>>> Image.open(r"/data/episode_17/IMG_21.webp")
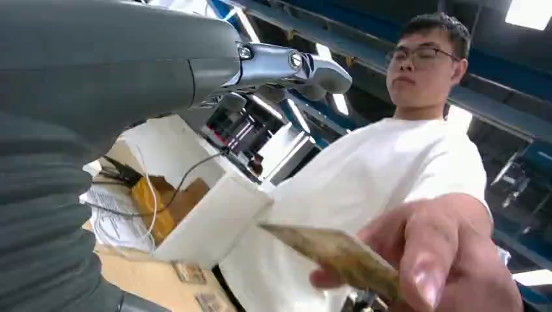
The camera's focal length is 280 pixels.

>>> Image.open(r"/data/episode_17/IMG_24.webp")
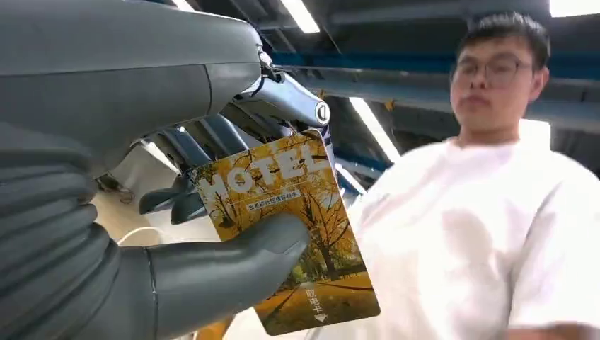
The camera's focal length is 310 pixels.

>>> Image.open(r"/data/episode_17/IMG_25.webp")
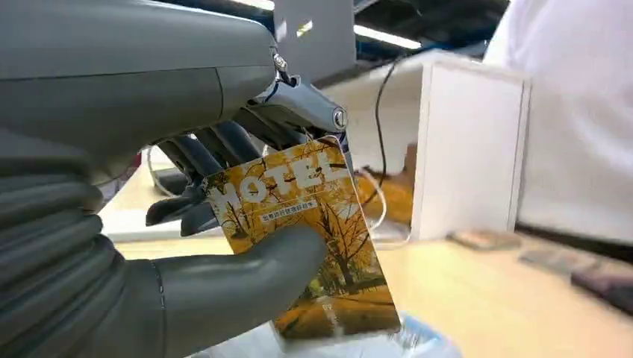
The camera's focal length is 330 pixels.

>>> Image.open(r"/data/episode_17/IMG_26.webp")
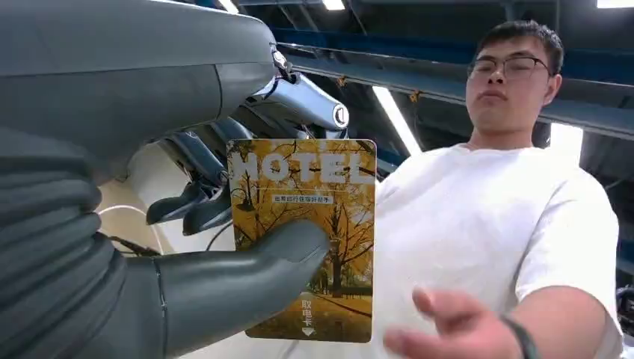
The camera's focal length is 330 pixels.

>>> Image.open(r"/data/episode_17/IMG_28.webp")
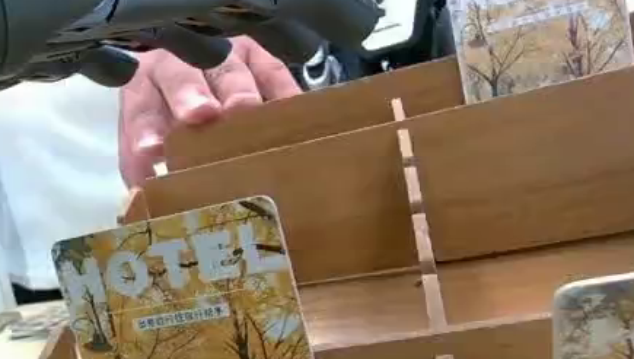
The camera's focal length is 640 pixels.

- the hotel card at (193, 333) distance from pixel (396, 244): 116 millimetres.
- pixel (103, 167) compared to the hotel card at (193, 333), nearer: The hotel card at (193, 333).
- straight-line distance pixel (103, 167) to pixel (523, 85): 472 millimetres.
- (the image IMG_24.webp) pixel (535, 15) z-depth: 1737 millimetres.
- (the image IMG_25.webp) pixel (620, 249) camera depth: 404 millimetres.
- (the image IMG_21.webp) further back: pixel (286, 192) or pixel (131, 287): Pixel (286, 192).
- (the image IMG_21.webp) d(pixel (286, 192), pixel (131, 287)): 403 millimetres.
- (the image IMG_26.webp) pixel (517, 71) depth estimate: 573 millimetres.
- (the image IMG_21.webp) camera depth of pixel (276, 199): 736 millimetres.
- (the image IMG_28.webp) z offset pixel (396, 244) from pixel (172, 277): 103 millimetres.
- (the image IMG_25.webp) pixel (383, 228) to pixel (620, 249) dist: 294 millimetres.
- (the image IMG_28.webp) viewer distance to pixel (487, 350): 130 millimetres.
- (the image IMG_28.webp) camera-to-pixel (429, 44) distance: 1792 millimetres.
